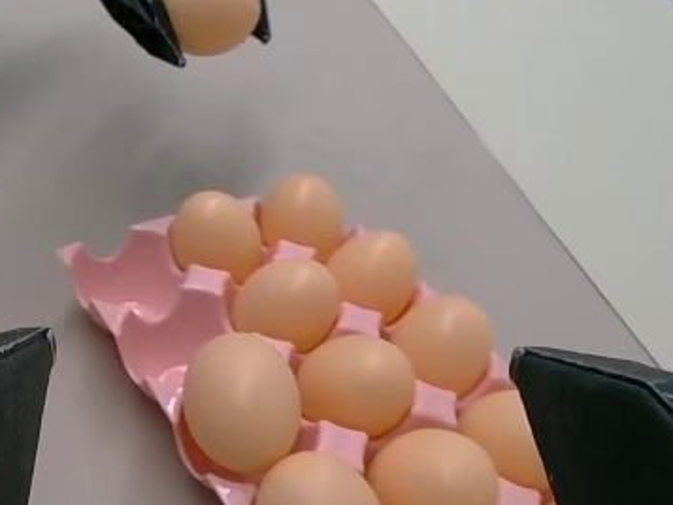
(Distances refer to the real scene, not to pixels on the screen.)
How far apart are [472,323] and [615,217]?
0.749 ft

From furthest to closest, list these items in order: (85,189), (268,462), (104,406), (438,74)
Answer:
(438,74) → (85,189) → (104,406) → (268,462)

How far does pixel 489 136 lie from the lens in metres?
0.538

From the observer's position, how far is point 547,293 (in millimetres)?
417

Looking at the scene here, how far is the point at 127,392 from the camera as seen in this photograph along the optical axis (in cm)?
29.2

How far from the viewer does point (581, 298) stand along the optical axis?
0.421 metres

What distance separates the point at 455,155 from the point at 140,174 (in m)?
0.210

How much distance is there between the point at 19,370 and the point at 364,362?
0.200 m

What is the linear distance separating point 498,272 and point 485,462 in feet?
0.576

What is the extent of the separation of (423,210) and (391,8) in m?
0.294

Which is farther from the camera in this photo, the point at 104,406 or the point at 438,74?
the point at 438,74

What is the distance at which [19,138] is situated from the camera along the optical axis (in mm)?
397

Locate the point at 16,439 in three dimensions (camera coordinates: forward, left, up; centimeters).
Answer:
(7.9, 3.6, -2.1)

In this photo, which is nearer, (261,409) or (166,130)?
(261,409)

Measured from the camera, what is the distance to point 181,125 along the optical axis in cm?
44.6

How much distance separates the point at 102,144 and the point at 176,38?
0.308ft

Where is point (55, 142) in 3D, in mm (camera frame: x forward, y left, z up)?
(402, 156, 62)

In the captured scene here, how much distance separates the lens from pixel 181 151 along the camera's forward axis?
0.426 metres

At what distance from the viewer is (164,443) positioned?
0.280 metres

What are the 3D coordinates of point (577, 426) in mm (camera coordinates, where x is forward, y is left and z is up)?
(89, -28, -20)

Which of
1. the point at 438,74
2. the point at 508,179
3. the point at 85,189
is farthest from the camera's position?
the point at 438,74

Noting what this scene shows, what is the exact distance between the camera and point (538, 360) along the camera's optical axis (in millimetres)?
97
